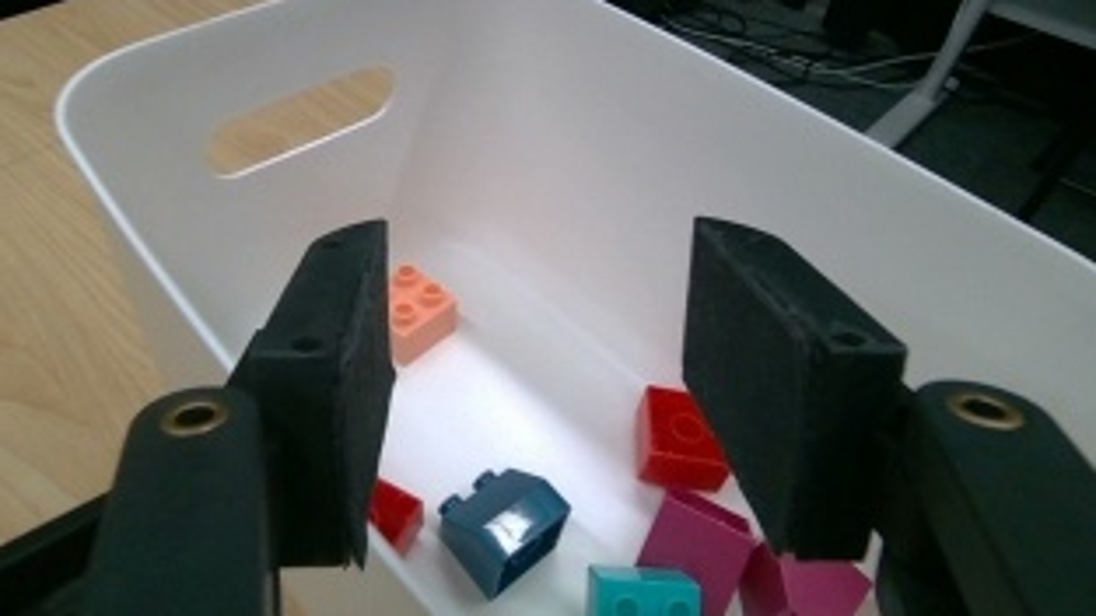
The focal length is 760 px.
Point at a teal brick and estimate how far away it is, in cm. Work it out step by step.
Location: (646, 603)
Endpoints: (590, 603), (698, 603)
Span in the image = 698 - 590 = 108 px
Real span: about 3.3 cm
Distance from the camera = focal length * real span / span in the image = 760 * 3.3 / 108 = 23.2 cm
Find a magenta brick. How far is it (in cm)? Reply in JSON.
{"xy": [705, 547], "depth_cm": 24.6}
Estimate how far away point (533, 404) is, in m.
0.32
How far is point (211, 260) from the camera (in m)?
0.28
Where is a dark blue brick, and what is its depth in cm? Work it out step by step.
Location: (505, 523)
Endpoints: (458, 561), (548, 483)
Span in the image = sqrt((548 - 458)^2 + (561 - 483)^2) = 119 px
Real span: about 4.0 cm
Distance from the camera = focal length * real span / span in the image = 760 * 4.0 / 119 = 25.5 cm
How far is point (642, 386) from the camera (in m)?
0.32
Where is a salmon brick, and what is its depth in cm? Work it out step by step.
Location: (425, 313)
Endpoints: (423, 271), (423, 355)
Span in the image = 355 - 271 = 84 px
Real span: about 3.6 cm
Distance from the camera = focal length * real span / span in the image = 760 * 3.6 / 84 = 32.6 cm
